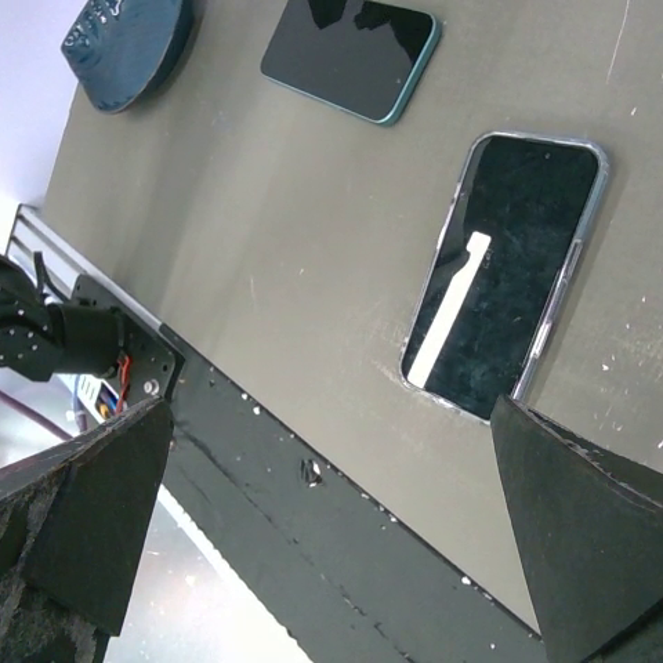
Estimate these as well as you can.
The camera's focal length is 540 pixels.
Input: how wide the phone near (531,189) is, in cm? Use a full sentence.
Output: The width across the phone near (531,189) works out to 7.5 cm.
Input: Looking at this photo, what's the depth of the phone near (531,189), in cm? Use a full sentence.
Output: The depth of the phone near (531,189) is 27.9 cm.
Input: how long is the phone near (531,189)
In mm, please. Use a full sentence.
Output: The maximum extent of the phone near (531,189) is roughly 148 mm.
